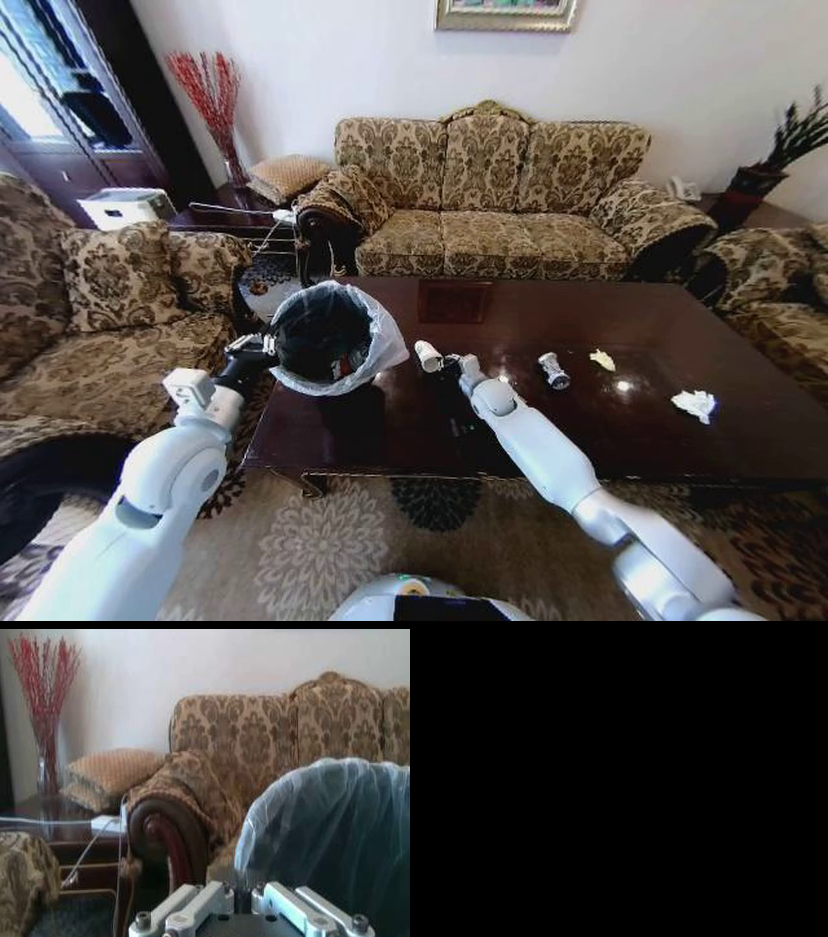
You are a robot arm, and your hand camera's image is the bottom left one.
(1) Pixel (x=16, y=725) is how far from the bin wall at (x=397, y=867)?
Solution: approx 8.2 feet
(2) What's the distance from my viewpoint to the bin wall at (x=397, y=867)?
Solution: About 0.9 feet from the camera.
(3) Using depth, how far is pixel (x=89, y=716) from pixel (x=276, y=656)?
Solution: My estimate is 4.3 feet.
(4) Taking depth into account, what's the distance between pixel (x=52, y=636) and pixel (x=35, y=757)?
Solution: 2.1 feet
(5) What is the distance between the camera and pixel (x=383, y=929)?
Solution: About 0.9 feet from the camera.
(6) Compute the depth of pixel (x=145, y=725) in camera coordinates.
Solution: Roughly 7.2 feet from the viewpoint.
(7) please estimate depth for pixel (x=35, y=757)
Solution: Roughly 7.5 feet from the viewpoint.
